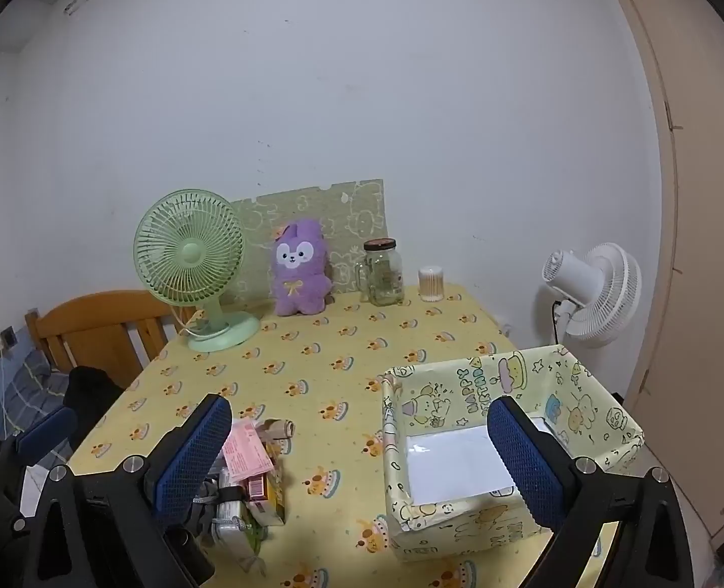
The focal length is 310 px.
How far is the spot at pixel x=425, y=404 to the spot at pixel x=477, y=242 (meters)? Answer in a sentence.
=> In the real scene, the spot at pixel x=425, y=404 and the spot at pixel x=477, y=242 are separated by 0.596 meters, point to point.
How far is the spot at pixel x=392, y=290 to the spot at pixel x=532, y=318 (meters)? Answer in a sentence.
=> In the real scene, the spot at pixel x=392, y=290 and the spot at pixel x=532, y=318 are separated by 0.494 meters, point to point.
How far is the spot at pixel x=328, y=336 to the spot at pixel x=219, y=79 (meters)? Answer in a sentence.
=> In the real scene, the spot at pixel x=328, y=336 and the spot at pixel x=219, y=79 are separated by 0.707 meters, point to point.
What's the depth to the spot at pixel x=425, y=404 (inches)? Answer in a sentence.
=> From the lens, the spot at pixel x=425, y=404 is about 11.3 inches away.
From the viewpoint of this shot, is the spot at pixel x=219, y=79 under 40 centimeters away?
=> No
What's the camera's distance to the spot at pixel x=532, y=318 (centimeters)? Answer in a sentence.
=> Looking through the camera, the spot at pixel x=532, y=318 is about 85.4 centimeters away.
